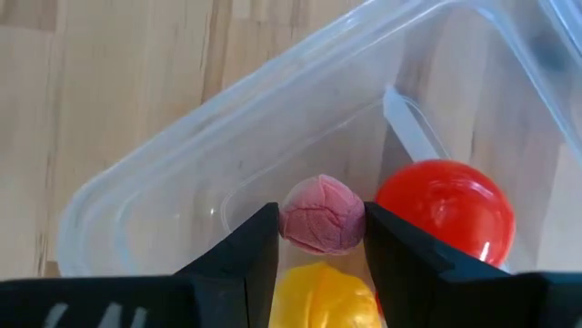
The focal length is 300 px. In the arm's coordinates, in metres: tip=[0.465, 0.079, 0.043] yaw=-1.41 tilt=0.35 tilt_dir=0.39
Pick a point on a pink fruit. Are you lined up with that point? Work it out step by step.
Pink fruit: at (320, 216)
Spot straight below the gripper: (323, 215)
Error right in the picture ≈ -0.001 m
Error up in the picture ≈ 0.002 m
Picture right, in the arm's axes = (cos(yaw), sin(yaw)) = (cos(-1.41), sin(-1.41)) = (0.160, -0.987)
Picture up, in the arm's axes = (-sin(yaw), cos(yaw)) = (0.987, 0.160)
Move = error right × picture right + error up × picture up = -0.001 × (0.160, -0.987) + 0.002 × (0.987, 0.160) = (0.002, 0.001) m
Goal = tip + move = (0.465, 0.079) + (0.002, 0.001) = (0.467, 0.080) m
Length of the move = √(0.002² + 0.001²) = 0.002 m
Lined up (within 0.02 m)? 0.002 < 0.02, so yes
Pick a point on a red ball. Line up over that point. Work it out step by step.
Red ball: at (446, 211)
Spot straight below the gripper: (323, 215)
Error right in the picture ≈ 0.046 m
Error up in the picture ≈ 0.002 m
Picture right, in the arm's axes = (cos(yaw), sin(yaw)) = (cos(-1.41), sin(-1.41)) = (0.160, -0.987)
Picture up, in the arm's axes = (-sin(yaw), cos(yaw)) = (0.987, 0.160)
Move = error right × picture right + error up × picture up = 0.046 × (0.160, -0.987) + 0.002 × (0.987, 0.160) = (0.009, -0.045) m
Goal = tip + move = (0.465, 0.079) + (0.009, -0.045) = (0.474, 0.034) m
Length of the move = √(0.009² + (-0.045)²) = 0.046 m
Already lined up (within 0.02 m)? 0.046 ≥ 0.02, so no
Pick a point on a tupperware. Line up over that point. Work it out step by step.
Tupperware: at (182, 173)
Spot straight below the gripper: (323, 215)
Error right in the picture ≈ -0.072 m
Error up in the picture ≈ 0.013 m
Picture right, in the arm's axes = (cos(yaw), sin(yaw)) = (cos(-1.41), sin(-1.41)) = (0.160, -0.987)
Picture up, in the arm's axes = (-sin(yaw), cos(yaw)) = (0.987, 0.160)
Move = error right × picture right + error up × picture up = -0.072 × (0.160, -0.987) + 0.013 × (0.987, 0.160) = (0.001, 0.073) m
Goal = tip + move = (0.465, 0.079) + (0.001, 0.073) = (0.466, 0.152) m
Length of the move = √(0.001² + 0.073²) = 0.073 m
Already lined up (within 0.02 m)? 0.073 ≥ 0.02, so no
